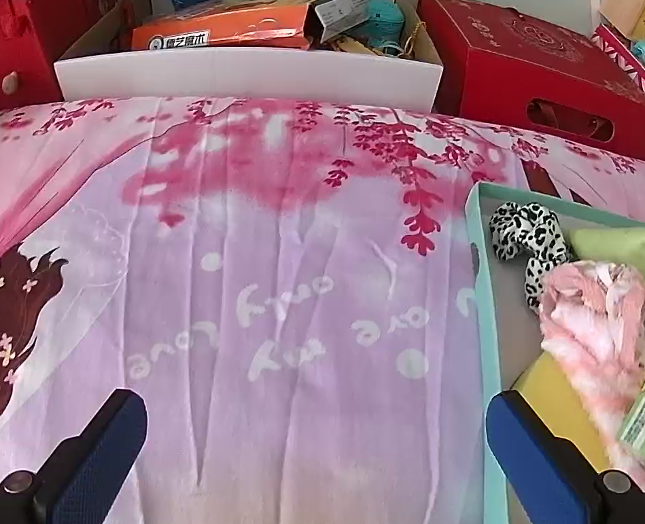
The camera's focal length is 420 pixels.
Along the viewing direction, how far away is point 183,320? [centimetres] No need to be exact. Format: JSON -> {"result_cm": 22}
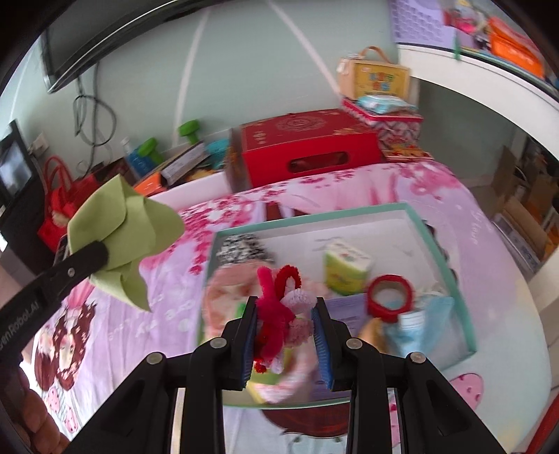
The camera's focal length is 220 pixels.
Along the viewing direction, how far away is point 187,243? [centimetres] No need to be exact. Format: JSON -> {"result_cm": 33}
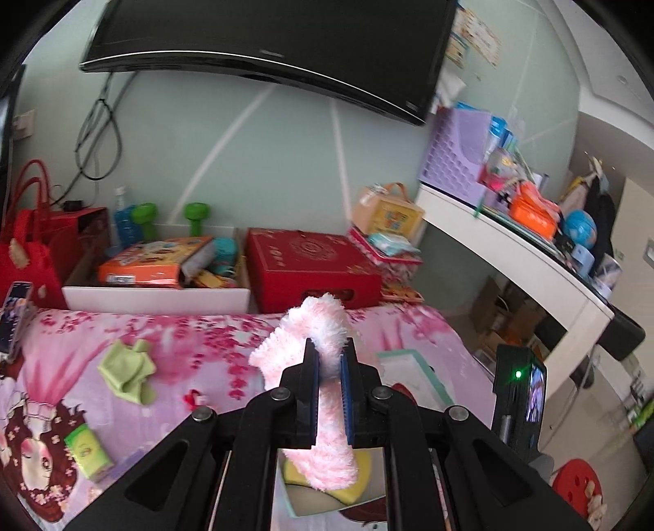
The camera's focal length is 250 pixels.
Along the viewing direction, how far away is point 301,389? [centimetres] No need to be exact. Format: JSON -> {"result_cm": 8}
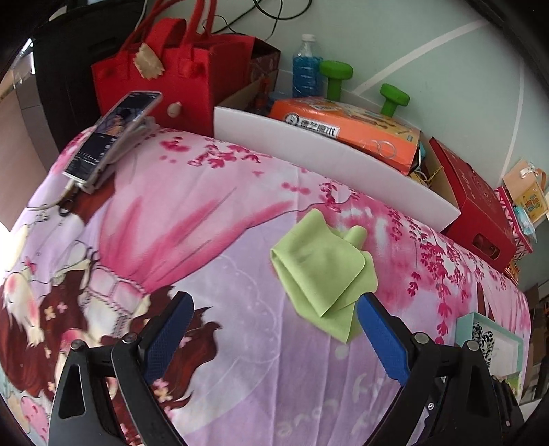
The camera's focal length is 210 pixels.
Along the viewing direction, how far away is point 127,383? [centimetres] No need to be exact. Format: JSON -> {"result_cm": 4}
